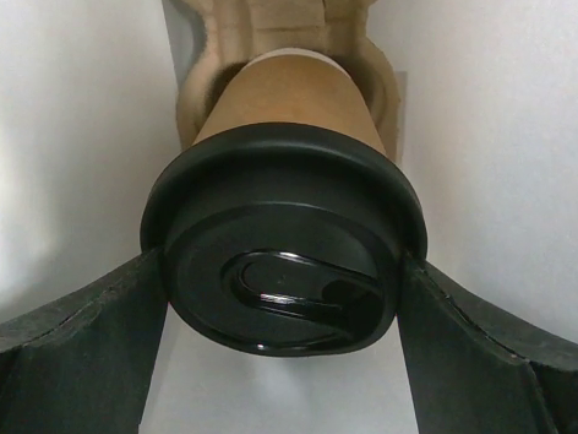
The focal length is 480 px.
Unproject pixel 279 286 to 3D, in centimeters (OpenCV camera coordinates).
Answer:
(-0.3, 2.0, 14.4)

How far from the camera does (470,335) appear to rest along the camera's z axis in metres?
0.082

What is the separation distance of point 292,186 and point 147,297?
48mm

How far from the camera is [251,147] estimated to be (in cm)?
12.6

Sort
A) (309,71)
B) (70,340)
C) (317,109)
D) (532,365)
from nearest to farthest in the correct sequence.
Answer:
(532,365) < (70,340) < (317,109) < (309,71)

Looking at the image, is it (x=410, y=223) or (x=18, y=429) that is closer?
(x=18, y=429)

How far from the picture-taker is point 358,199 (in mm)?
127

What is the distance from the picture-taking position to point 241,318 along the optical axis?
0.152m

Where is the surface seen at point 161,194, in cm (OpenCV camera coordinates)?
(-3.6, -0.6, 13.7)

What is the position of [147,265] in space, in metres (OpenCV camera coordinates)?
(-0.038, 0.013, 0.130)

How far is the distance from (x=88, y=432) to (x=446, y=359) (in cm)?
7.1

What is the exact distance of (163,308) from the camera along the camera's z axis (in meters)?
0.145

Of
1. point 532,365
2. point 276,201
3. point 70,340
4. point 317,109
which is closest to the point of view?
point 532,365

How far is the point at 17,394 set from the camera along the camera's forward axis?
72mm

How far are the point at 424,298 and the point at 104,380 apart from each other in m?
0.073

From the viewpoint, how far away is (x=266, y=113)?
14.6 cm

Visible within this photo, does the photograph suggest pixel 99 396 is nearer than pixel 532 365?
No

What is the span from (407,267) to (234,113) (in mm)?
72

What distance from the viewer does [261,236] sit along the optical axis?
129mm

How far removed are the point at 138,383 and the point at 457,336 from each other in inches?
3.15

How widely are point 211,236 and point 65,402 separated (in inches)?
2.18

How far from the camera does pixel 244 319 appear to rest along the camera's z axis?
0.152m

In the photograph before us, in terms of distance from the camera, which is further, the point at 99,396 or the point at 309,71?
the point at 309,71
